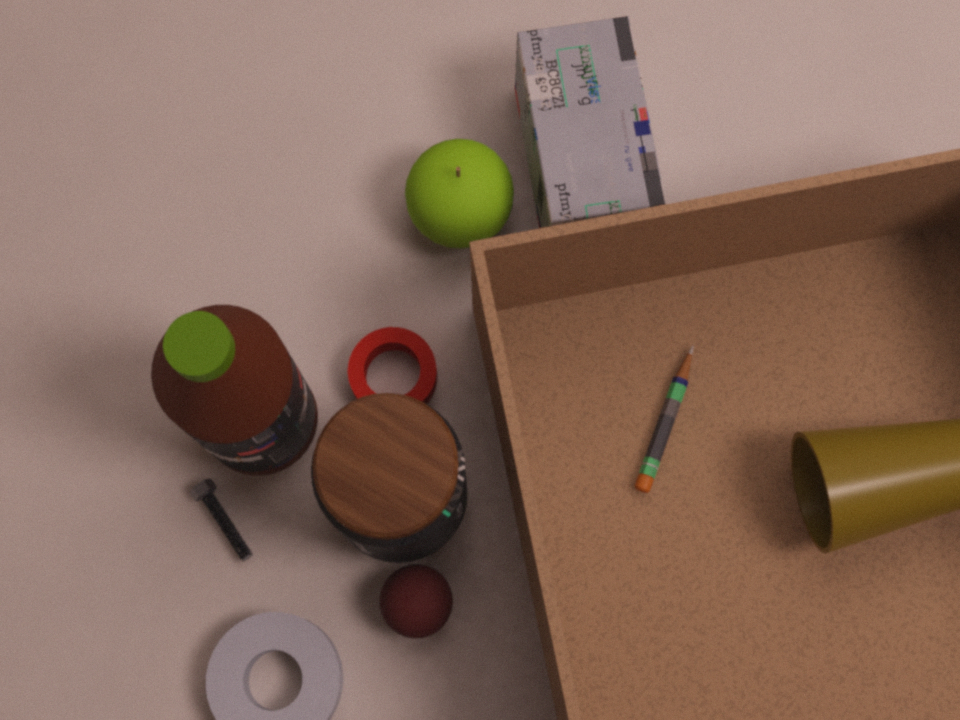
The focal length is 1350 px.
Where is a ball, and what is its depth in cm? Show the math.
Pixel: (416, 601)
Edge pixels: (390, 627), (441, 575)
Size in the image = √((441 − 390)² + (627 − 575)²) = 73 px
Real size ≈ 3.8 cm
Distance = focal length × real size / size in the image = 1350 × 3.8 / 73 = 70.3 cm
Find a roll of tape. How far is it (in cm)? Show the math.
Pixel: (264, 640)
Edge pixels: (208, 666), (341, 666)
Size in the image = 341 − 208 = 133 px
Real size ≈ 7.1 cm
Distance = focal length × real size / size in the image = 1350 × 7.1 / 133 = 72.1 cm
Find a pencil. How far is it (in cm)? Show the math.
Pixel: (664, 426)
Edge pixels: (641, 491), (692, 346)
Size in the image = √((692 − 641)² + (491 − 346)²) = 154 px
Real size ≈ 9.0 cm
Distance = focal length × real size / size in the image = 1350 × 9.0 / 154 = 78.9 cm
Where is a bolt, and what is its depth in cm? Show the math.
Pixel: (221, 516)
Edge pixels: (199, 483), (248, 557)
Size in the image = √((248 − 199)² + (557 − 483)²) = 89 px
Real size ≈ 5.0 cm
Distance = focal length × real size / size in the image = 1350 × 5.0 / 89 = 75.8 cm
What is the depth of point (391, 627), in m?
0.724
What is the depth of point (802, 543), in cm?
75.6
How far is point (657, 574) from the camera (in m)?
0.752
